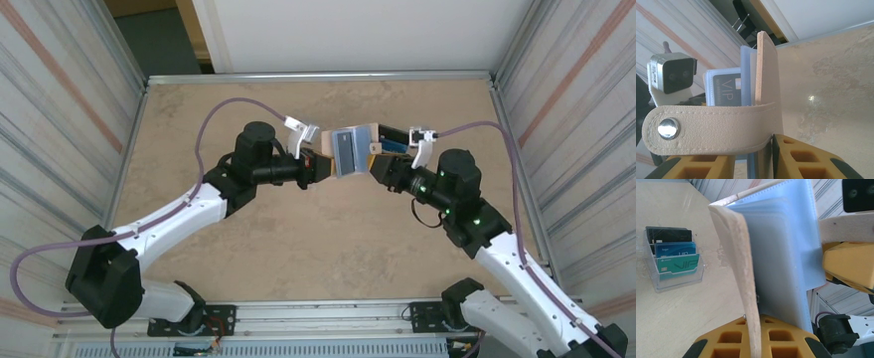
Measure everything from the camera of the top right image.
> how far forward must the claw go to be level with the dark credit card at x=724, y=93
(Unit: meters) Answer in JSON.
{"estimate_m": 0.056}
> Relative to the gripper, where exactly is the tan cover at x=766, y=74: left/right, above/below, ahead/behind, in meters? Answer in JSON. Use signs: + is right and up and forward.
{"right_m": 0.008, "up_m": 0.034, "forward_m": 0.029}
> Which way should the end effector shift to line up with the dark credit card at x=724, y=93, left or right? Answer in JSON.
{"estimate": "left"}
